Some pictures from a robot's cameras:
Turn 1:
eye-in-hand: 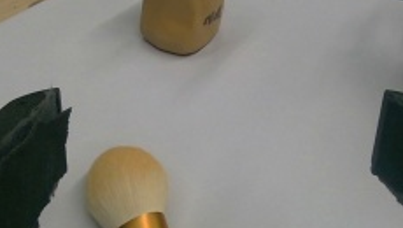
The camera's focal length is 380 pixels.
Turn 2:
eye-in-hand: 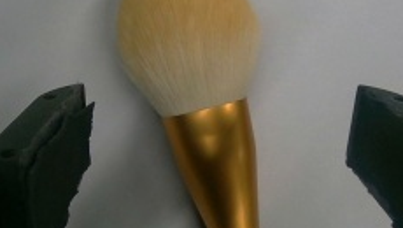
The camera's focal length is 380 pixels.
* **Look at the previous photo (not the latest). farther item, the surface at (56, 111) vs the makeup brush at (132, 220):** The makeup brush at (132, 220)
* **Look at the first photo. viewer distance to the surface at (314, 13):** 431 mm
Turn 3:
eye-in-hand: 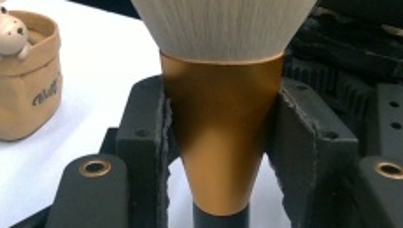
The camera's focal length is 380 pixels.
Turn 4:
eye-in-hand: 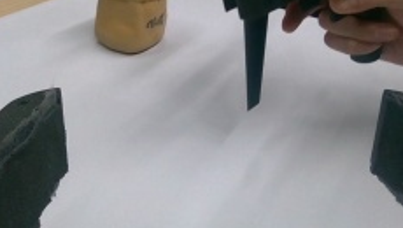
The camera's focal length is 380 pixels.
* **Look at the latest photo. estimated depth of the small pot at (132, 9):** 380 mm
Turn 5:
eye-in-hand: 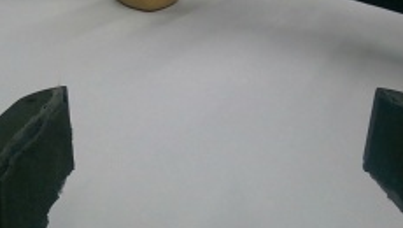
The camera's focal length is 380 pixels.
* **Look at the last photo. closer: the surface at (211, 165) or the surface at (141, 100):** The surface at (211, 165)
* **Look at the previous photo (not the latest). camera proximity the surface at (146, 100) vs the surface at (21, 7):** The surface at (146, 100)
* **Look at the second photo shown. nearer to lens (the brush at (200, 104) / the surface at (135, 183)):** The brush at (200, 104)
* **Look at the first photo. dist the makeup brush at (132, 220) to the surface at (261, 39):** 242 mm
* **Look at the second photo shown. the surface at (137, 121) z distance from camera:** 142 mm
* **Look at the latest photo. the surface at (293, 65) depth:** 376 mm
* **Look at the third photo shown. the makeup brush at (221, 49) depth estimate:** 74 mm
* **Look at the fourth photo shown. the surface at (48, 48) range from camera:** 398 mm
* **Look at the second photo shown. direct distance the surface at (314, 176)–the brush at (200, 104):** 63 mm
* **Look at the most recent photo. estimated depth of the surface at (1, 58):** 304 mm
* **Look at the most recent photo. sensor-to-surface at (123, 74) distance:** 315 mm
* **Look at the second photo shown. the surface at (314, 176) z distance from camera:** 156 mm
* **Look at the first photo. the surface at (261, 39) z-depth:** 382 mm
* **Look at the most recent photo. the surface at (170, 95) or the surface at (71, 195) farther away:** The surface at (170, 95)
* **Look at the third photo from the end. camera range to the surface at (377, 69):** 139 mm
